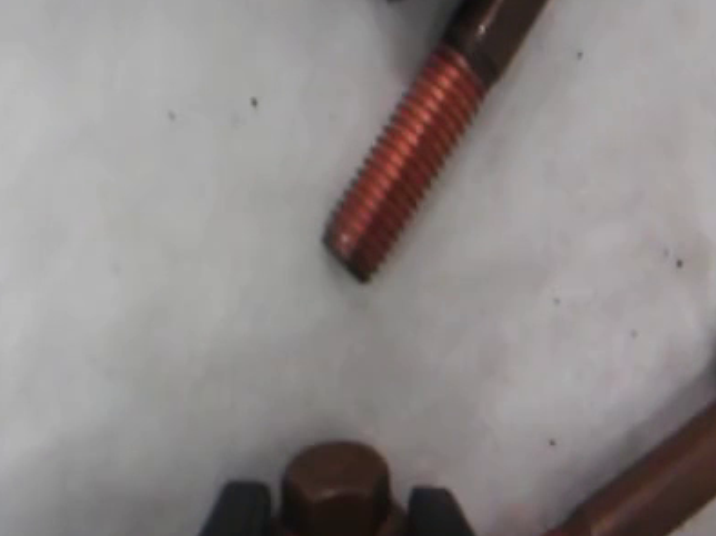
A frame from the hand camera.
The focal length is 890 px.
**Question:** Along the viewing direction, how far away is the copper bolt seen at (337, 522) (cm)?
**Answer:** 10.4 centimeters.

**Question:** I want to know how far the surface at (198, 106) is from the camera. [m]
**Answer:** 0.109 meters.

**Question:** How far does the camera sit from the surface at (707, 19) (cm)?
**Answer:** 12.7 centimeters.

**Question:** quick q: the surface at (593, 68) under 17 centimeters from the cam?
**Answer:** Yes.

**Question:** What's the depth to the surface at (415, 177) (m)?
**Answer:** 0.111 meters.

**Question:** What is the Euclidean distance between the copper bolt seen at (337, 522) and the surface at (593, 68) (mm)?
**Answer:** 69 millimeters.

